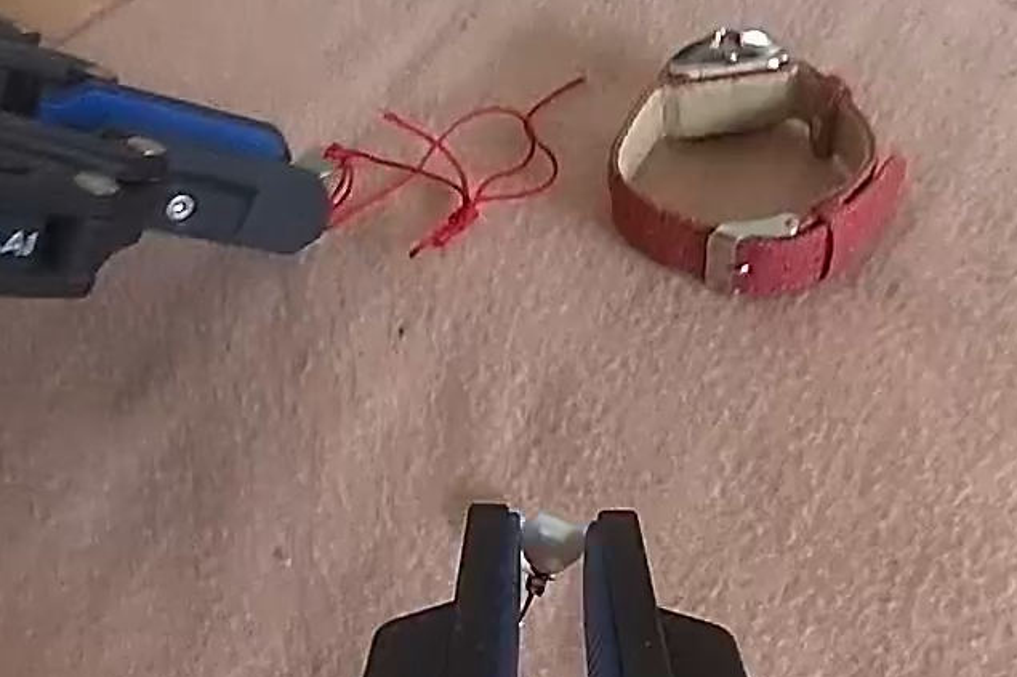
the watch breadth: 6.0 cm
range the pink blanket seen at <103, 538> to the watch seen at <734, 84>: 16.6 cm
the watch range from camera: 21.5 cm
